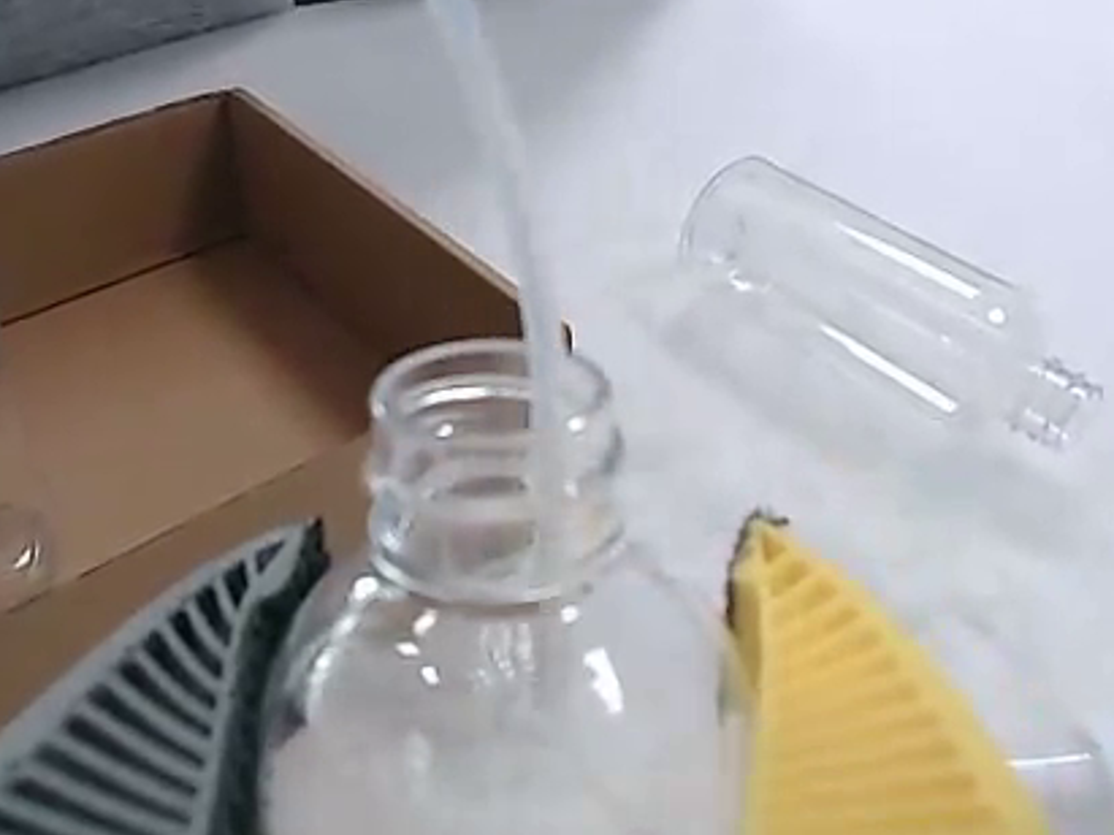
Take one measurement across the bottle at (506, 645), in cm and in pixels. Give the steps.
Physical size ≈ 3.7 cm
Edge pixels: (285, 645), (727, 645)
Size in pixels = 727 − 285 = 442 px
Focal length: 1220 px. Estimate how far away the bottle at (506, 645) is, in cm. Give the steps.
Depth = focal length × physical size / size in pixels = 1220 × 3.7 / 442 = 10.2 cm
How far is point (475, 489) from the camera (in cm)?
10.1
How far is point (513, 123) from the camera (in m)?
0.440
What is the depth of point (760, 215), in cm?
39.2
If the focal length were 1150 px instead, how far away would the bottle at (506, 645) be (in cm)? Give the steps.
Depth = focal length × physical size / size in pixels = 1150 × 3.7 / 442 = 9.6 cm
